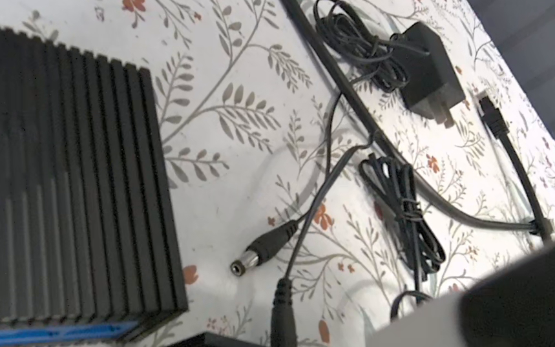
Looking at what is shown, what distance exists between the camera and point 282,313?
0.132 metres

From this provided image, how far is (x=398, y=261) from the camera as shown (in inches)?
8.95

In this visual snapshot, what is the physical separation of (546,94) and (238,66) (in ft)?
1.768

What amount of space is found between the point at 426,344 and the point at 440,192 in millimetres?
252

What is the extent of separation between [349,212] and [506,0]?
504 millimetres

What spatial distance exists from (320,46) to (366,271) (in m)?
0.122

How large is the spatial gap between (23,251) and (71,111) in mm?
35

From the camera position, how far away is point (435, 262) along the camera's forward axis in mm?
240

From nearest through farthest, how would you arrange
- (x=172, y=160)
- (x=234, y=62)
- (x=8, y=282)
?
(x=8, y=282) < (x=172, y=160) < (x=234, y=62)

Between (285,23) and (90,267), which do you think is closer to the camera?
(90,267)

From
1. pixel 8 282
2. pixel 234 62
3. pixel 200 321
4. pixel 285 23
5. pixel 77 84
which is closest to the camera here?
pixel 8 282

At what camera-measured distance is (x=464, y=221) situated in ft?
0.991

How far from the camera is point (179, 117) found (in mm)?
165

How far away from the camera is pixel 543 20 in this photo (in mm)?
599

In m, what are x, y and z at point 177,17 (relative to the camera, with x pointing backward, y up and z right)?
(-0.191, 0.059, -0.043)

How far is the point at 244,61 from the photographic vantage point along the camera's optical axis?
0.210 m

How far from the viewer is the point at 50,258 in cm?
8.1

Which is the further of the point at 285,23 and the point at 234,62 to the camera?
the point at 285,23

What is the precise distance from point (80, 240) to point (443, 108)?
0.277m

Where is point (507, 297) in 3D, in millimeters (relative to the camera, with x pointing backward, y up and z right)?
(-53, -14, 26)

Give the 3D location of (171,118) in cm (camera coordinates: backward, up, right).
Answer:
(-16.1, 1.8, -4.0)

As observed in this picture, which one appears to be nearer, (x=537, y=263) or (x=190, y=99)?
(x=537, y=263)

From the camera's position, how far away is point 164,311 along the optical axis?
93 mm
